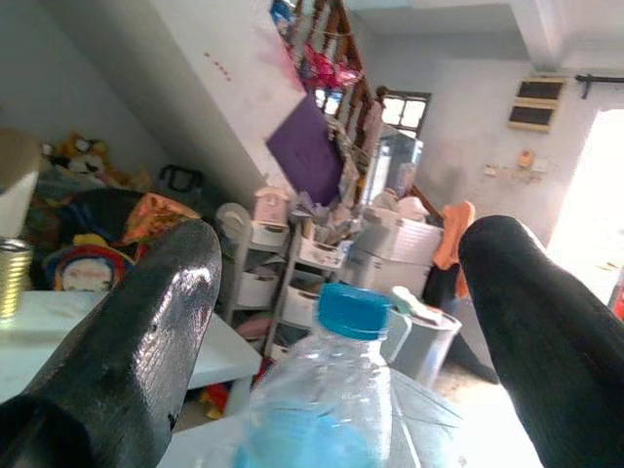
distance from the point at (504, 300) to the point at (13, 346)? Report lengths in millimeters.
1031 millimeters

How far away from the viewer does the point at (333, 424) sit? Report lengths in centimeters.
13 centimeters

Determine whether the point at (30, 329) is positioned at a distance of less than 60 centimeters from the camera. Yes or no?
no

